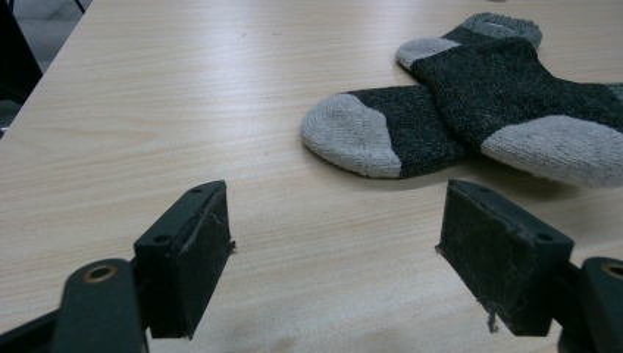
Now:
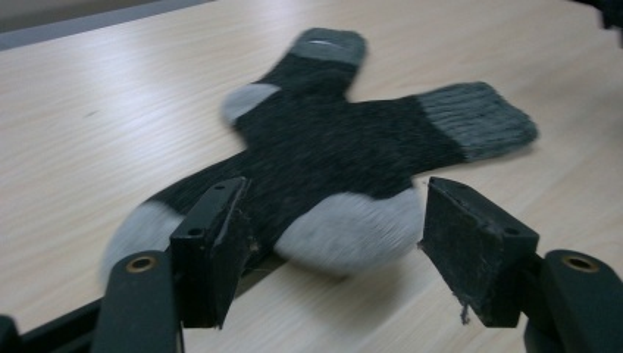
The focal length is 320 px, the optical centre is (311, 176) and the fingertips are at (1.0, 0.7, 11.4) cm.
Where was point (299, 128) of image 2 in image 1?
[489, 74]
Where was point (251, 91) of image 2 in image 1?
[434, 42]
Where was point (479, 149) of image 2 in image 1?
out of view
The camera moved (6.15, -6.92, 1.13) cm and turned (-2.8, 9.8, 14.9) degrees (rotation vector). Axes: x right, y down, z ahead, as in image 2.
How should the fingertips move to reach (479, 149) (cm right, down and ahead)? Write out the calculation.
Same point in image 1: out of view, so can't triangulate
Depth ≈ 24.4 cm
Right of the camera = (x - centre x) · depth / focal length = (479 - 311) · 24.4 / 320 = 12.8 cm
Down from the camera = (y - centre y) · depth / focal length = (149 - 176) · 24.4 / 320 = -2.1 cm
From the fingertips = (right, down, depth) - fingertips = (12.8, -2.1, 24.4) - (1.0, 0.7, 11.4) = (11.8, -2.8, 13.0) cm
Would the fingertips close on that exact spot? no
